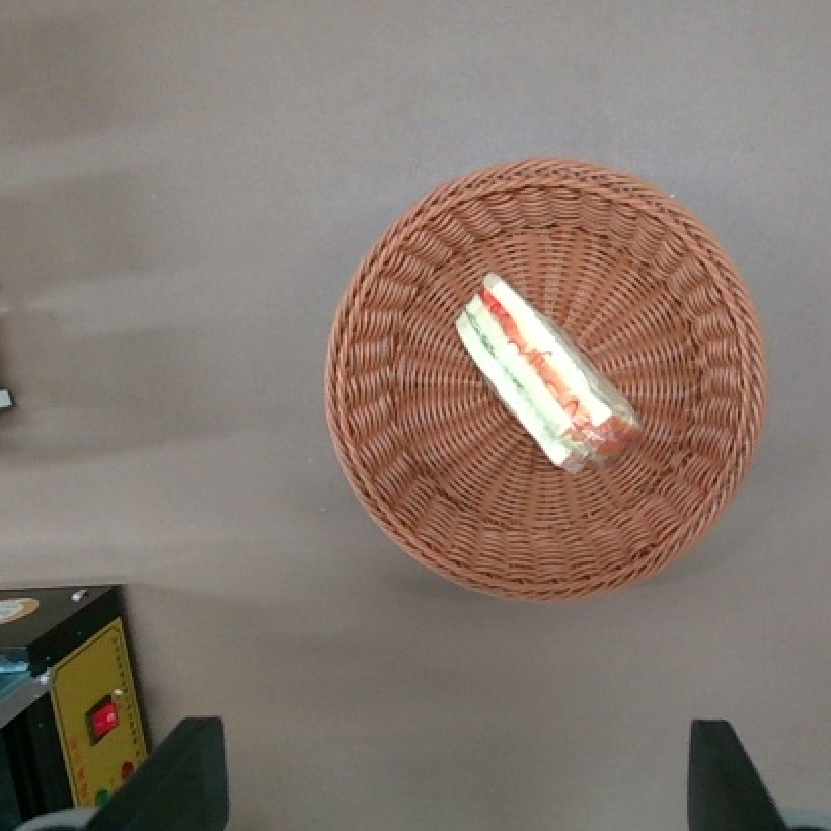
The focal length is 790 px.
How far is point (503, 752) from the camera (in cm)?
64.7
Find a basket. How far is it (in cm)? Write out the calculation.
Position in the image: (605, 254)
Edges: (327, 380), (765, 380)
Size in pixels = 765 - 327 = 438 px
Physical size ≈ 28.9 cm
Distance = focal length · physical size / size in pixels = 790 · 28.9 / 438 = 52.1 cm
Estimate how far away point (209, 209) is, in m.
0.557
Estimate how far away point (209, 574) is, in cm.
62.0
